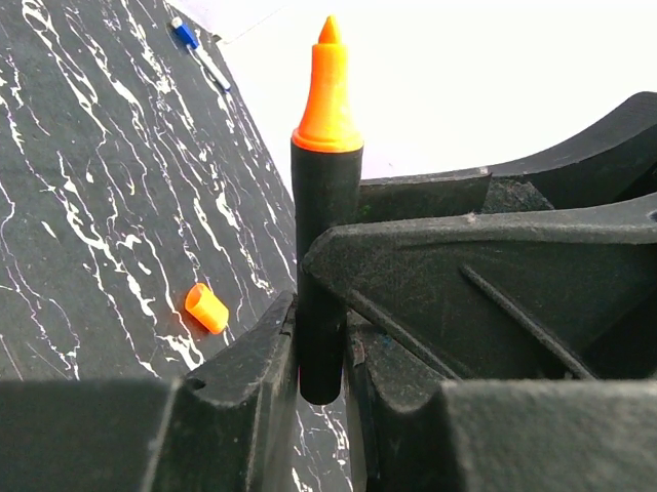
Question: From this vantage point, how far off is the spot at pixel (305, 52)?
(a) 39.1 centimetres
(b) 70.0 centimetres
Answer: b

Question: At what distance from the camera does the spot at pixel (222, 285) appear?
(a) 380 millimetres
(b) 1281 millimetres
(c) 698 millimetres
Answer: a

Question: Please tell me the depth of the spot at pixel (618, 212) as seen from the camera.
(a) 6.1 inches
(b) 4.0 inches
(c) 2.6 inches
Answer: b

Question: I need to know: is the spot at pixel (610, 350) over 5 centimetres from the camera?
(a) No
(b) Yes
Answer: b

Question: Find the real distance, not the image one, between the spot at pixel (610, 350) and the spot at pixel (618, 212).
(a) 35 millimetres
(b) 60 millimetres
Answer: a

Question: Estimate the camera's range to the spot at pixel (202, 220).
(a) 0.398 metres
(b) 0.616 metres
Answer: a

